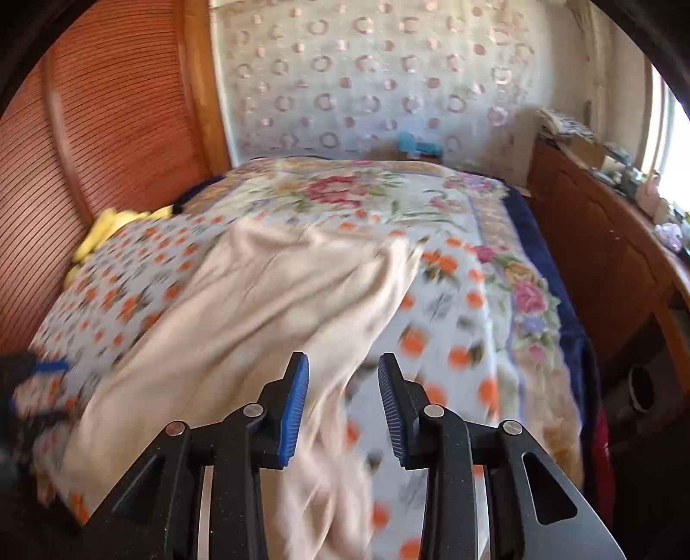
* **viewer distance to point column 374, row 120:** 5.1 feet
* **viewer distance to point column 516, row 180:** 5.0 feet
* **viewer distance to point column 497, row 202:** 3.0 feet
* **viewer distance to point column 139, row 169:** 2.4 feet
